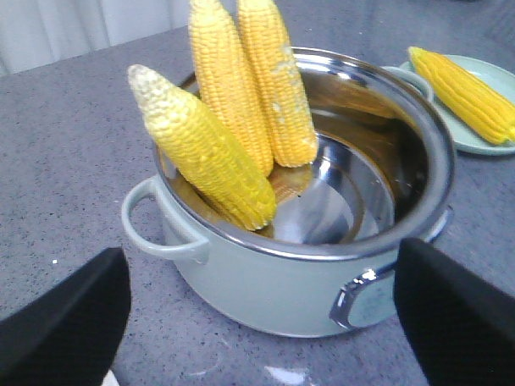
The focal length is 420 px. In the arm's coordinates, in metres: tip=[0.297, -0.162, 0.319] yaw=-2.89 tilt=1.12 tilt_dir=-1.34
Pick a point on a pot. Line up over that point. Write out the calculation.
Pot: at (311, 275)
Going straight down, the gripper lands: below the picture
Gap right in the picture ~ 0.040 m
Gap up in the picture ~ 0.071 m
Picture right, in the arm's axes = (cos(yaw), sin(yaw)) = (cos(-2.89), sin(-2.89)) = (-0.969, -0.249)
Picture up, in the arm's axes = (-sin(yaw), cos(yaw)) = (0.249, -0.969)
Move = gap right * picture right + gap up * picture up = 0.040 * (-0.969, -0.249) + 0.071 * (0.249, -0.969) = (-0.021, -0.079) m
Goal = tip + move = (0.297, -0.162) + (-0.021, -0.079) = (0.276, -0.241) m
Length of the move = sqrt((-0.021)**2 + (-0.079)**2) = 0.082 m
Lined up already (within 0.02 m)? 0.082 >= 0.02, so no
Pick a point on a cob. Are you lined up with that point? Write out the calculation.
Cob: at (206, 152)
Going straight down, the gripper lands: below the picture
Gap right in the picture ~ -0.031 m
Gap up in the picture ~ 0.133 m
Picture right, in the arm's axes = (cos(yaw), sin(yaw)) = (cos(-2.89), sin(-2.89)) = (-0.969, -0.249)
Picture up, in the arm's axes = (-sin(yaw), cos(yaw)) = (0.249, -0.969)
Move = gap right * picture right + gap up * picture up = -0.031 * (-0.969, -0.249) + 0.133 * (0.249, -0.969) = (0.063, -0.121) m
Goal = tip + move = (0.297, -0.162) + (0.063, -0.121) = (0.360, -0.283) m
Length of the move = sqrt(0.063**2 + (-0.121)**2) = 0.136 m
Lined up (within 0.02 m)? 0.136 >= 0.02, so no
